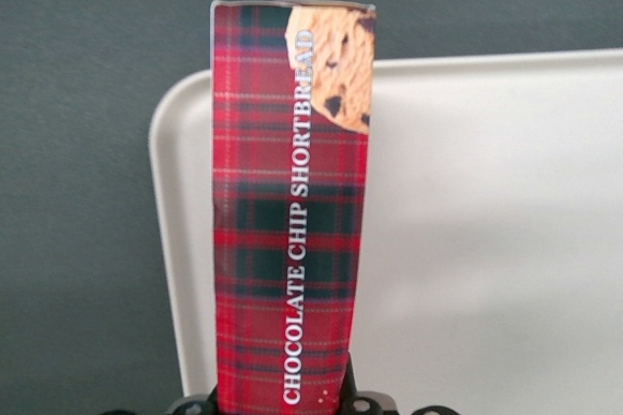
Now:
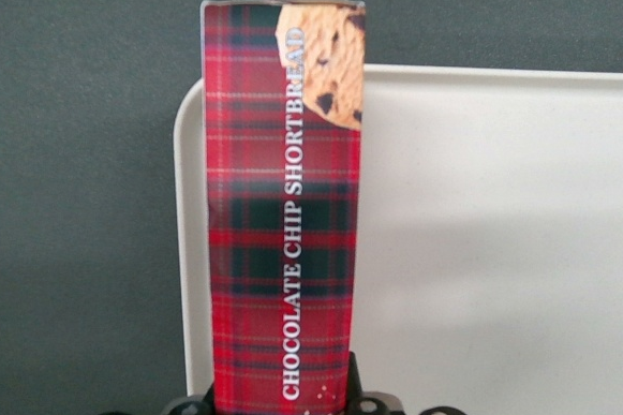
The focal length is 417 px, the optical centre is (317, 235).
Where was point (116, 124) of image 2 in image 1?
[96, 140]
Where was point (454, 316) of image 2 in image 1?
[437, 299]
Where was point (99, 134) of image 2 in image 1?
[81, 150]
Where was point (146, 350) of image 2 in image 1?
[142, 352]
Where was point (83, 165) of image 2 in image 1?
[68, 181]
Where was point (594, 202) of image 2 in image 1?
[567, 177]
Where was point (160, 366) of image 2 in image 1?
[157, 366]
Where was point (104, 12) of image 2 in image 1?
[76, 35]
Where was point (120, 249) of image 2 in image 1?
[110, 257]
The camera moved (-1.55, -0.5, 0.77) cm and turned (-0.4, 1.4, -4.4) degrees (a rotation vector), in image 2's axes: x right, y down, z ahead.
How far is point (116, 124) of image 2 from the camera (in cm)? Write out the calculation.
In image 1: (96, 140)
Lens distortion: small
With the camera's turn undone = (96, 140) rotated by (0.4, -1.4, 4.4) degrees = (91, 118)
Parallax in x = 91 - 116 = -25 px
Pixels from centre = 91 - 317 = -226 px
Depth = (focal length · move right - pixels from centre · move ahead) / parallax = (417 · (-1.55) - (-226) · 0.77) / (-25) = (-646.35 - (-174.02)) / (-25) = -472.33 / (-25) = 18.9 cm
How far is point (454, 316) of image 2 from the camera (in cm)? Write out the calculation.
In image 1: (437, 299)
Lens distortion: small
With the camera's turn undone = (437, 299) rotated by (0.4, -1.4, 4.4) degrees = (421, 304)
Parallax in x = 421 - 454 = -33 px
Pixels from centre = 421 - 317 = 104 px
Depth = (focal length · move right - pixels from centre · move ahead) / parallax = (417 · (-1.55) - 104 · 0.77) / (-33) = (-646.35 - 80.08) / (-33) = -726.43 / (-33) = 22.0 cm
